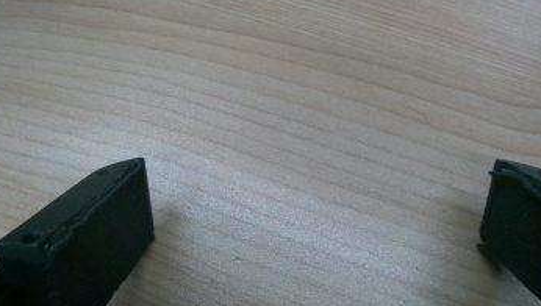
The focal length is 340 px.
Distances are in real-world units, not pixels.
How much is the distance from the spot at 168,197 to the spot at 540,286? -> About 9.3 centimetres.
Please identify which of the spot at 540,286 and the spot at 196,233 is nearest the camera. -> The spot at 540,286.
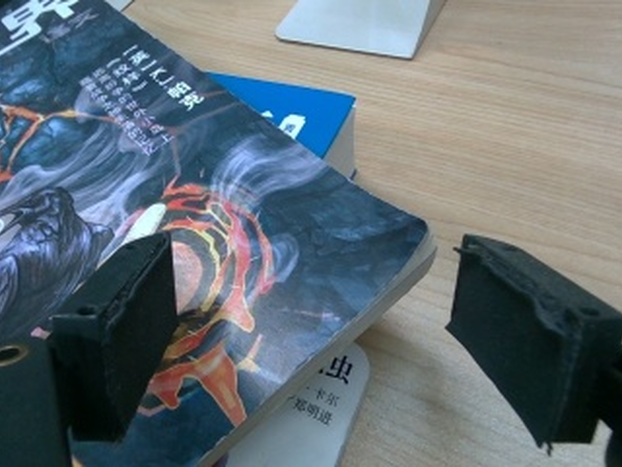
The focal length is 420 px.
How much is the distance from the spot at 341,183 to the spot at 189,109? -> About 6.3 centimetres.
Please identify which of the spot at 341,183 and the spot at 413,34 is nearest the camera. -> The spot at 341,183.
